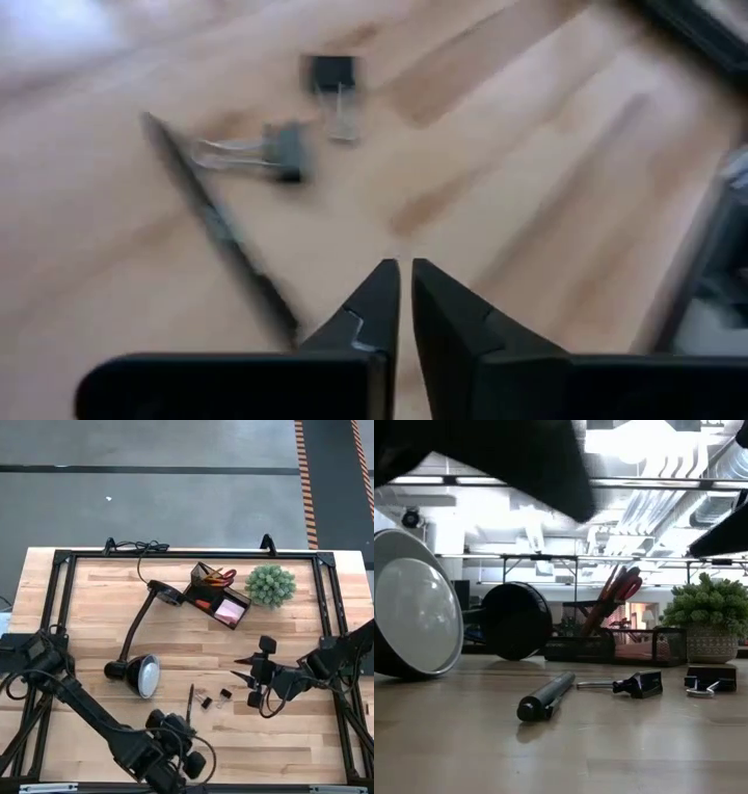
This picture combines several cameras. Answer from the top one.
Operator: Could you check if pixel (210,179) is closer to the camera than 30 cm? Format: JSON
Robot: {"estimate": true}
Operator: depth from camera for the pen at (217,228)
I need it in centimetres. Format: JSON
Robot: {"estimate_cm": 18.9}
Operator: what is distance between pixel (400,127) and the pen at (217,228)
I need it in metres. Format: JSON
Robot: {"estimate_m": 0.125}
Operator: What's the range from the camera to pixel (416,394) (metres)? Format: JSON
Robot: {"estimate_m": 0.180}
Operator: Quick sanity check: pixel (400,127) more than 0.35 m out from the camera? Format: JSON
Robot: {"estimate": false}
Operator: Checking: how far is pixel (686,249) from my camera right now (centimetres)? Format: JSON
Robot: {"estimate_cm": 25.9}
